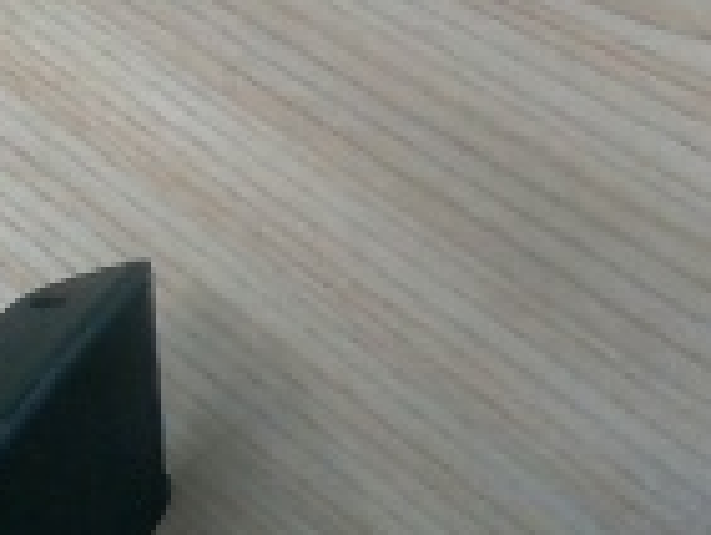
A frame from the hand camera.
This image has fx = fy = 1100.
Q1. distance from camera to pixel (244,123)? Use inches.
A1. It's 5.0in away.

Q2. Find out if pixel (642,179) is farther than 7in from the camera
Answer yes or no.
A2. No.

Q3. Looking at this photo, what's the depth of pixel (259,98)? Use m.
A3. I'd estimate 0.128m.

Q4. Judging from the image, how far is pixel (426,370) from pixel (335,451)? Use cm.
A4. Roughly 1.2cm in a straight line.

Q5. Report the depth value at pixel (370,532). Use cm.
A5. That's 10.2cm.

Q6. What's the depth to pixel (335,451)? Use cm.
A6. Roughly 10.6cm.

